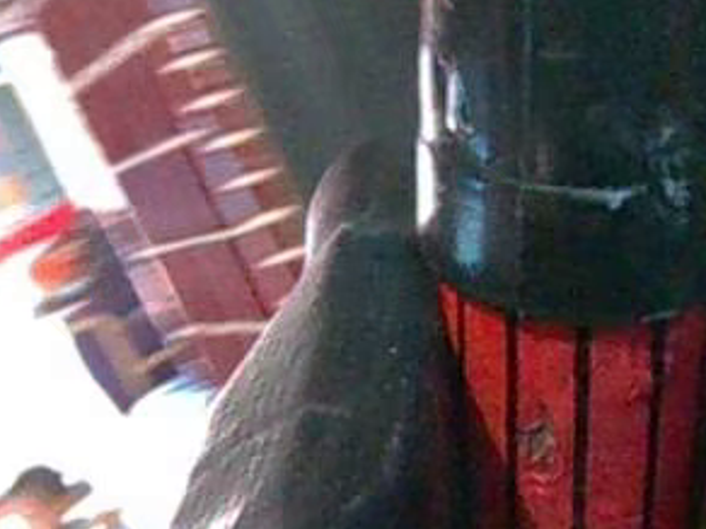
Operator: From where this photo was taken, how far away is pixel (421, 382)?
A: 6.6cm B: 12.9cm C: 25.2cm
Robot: A
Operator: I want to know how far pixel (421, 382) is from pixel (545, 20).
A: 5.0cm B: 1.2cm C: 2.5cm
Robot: C
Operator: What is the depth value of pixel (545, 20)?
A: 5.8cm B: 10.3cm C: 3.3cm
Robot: A
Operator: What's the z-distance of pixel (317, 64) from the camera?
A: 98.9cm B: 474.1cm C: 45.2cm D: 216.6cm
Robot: C
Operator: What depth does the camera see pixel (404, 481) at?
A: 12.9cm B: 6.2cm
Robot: B
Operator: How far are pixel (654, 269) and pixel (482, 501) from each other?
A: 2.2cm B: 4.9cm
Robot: A
